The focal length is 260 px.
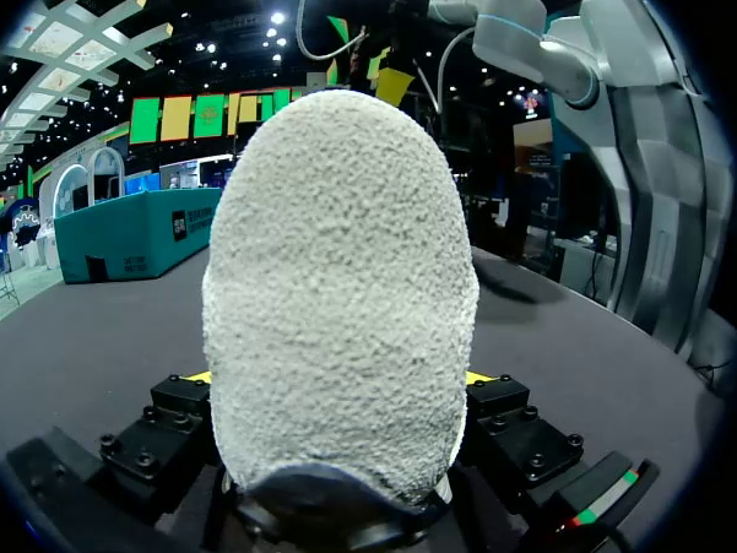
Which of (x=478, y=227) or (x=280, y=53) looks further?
(x=280, y=53)

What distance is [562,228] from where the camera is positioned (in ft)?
5.24

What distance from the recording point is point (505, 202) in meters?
2.92

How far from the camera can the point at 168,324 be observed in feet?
0.64

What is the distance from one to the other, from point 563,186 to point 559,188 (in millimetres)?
86

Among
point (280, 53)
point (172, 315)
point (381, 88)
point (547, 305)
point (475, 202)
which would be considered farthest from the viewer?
point (280, 53)

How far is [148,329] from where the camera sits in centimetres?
18.2

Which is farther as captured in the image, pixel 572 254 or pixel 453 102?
pixel 453 102

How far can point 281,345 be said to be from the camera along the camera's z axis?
44 millimetres

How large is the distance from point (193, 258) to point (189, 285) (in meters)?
0.17

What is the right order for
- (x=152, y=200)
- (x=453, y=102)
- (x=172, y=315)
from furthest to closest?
(x=453, y=102) > (x=152, y=200) > (x=172, y=315)

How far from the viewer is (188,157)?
3644 millimetres

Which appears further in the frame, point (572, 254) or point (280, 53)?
point (280, 53)

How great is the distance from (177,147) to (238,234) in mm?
5563

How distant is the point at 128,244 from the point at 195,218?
192 mm

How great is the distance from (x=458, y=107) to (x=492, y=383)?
306.8 centimetres

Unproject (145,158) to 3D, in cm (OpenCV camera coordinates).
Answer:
(-439.5, -235.7, 331.5)

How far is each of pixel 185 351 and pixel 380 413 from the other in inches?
7.58

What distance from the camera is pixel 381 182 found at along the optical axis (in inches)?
1.86

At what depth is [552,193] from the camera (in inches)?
68.31

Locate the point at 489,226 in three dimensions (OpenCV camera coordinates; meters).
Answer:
(1.544, -0.624, 2.991)

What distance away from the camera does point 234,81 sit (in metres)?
3.44

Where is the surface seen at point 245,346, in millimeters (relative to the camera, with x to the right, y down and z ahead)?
(-23, 14, 44)
